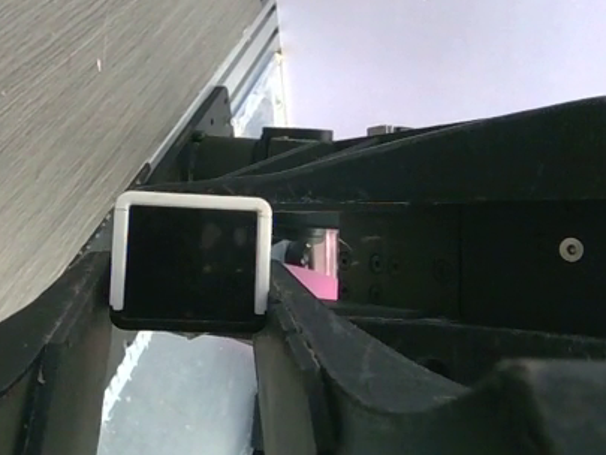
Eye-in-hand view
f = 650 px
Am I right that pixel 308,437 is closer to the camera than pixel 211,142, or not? yes
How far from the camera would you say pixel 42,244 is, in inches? 14.3 in
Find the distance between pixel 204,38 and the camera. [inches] 22.6 in
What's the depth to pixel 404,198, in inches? 6.6 in
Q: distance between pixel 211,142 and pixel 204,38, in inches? 4.2 in
